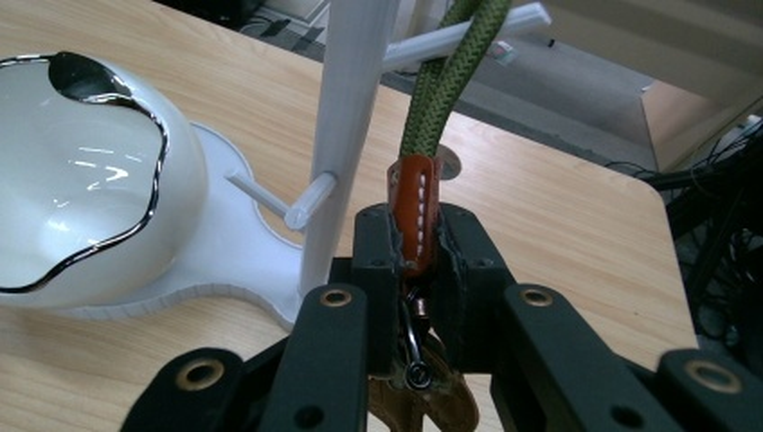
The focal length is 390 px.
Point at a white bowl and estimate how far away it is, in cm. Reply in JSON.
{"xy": [105, 170], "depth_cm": 24.8}
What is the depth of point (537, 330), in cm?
6.4
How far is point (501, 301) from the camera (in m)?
0.075
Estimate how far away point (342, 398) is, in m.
0.051
